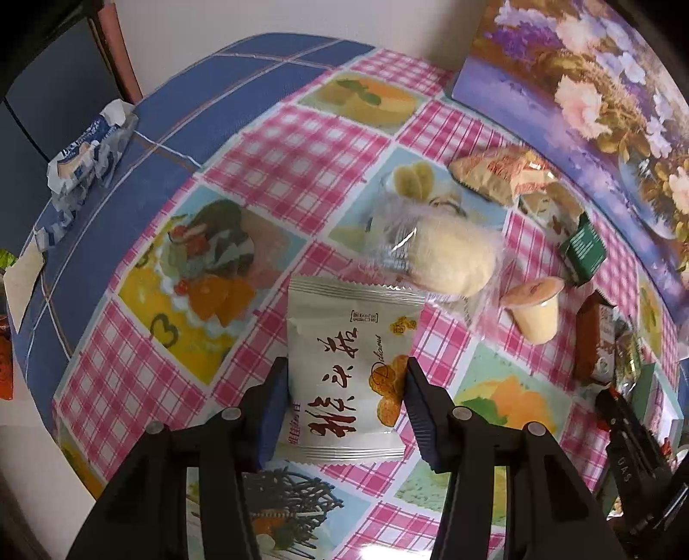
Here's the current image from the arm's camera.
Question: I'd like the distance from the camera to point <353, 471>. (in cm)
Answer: 13.1cm

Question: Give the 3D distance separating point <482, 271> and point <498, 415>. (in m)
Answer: 0.098m

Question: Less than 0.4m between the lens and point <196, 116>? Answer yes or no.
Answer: yes

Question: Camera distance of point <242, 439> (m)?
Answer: 0.068m

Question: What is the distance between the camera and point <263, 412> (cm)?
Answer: 7.7cm

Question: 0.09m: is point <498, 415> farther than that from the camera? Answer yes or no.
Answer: yes

